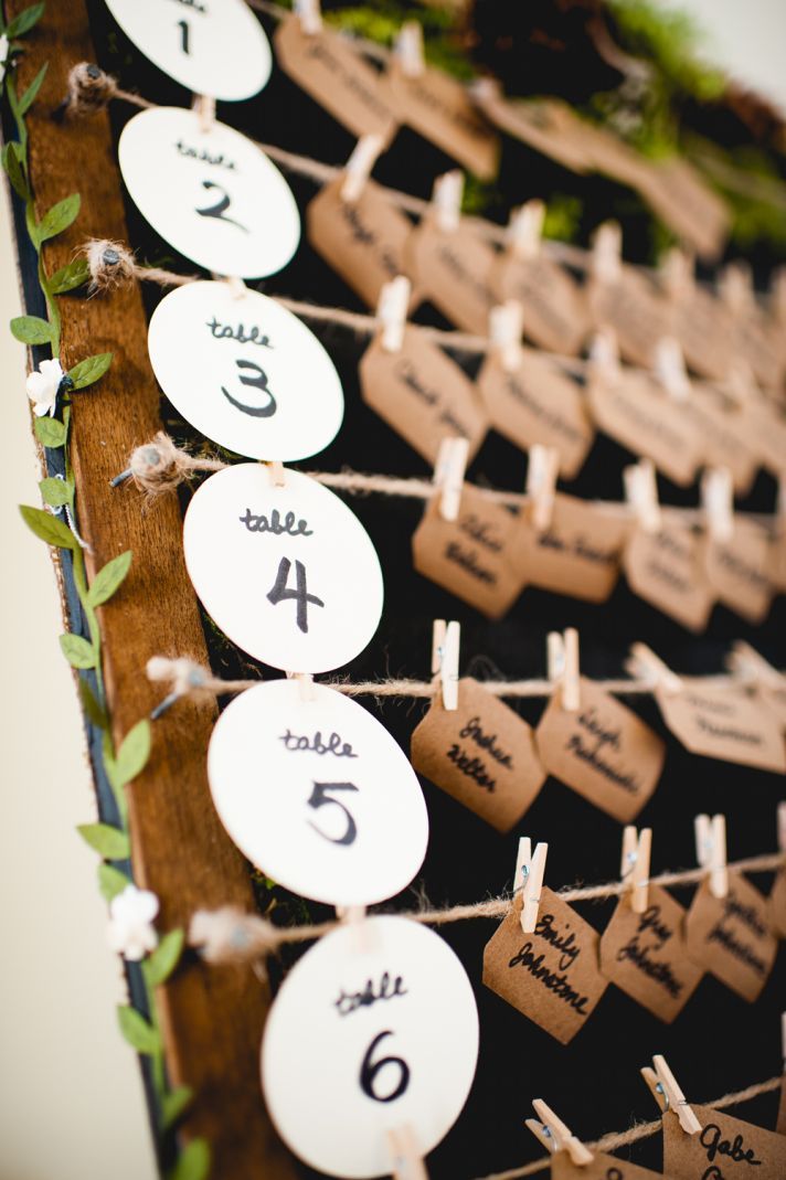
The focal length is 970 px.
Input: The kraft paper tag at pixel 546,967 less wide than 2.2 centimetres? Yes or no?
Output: No.
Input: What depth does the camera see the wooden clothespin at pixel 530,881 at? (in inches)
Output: 13.3
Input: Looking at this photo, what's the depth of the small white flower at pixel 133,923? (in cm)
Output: 27.2
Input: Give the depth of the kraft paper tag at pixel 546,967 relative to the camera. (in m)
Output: 0.350
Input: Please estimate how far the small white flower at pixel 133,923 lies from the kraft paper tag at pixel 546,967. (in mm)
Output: 156
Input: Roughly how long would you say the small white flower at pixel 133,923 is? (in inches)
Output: 0.8
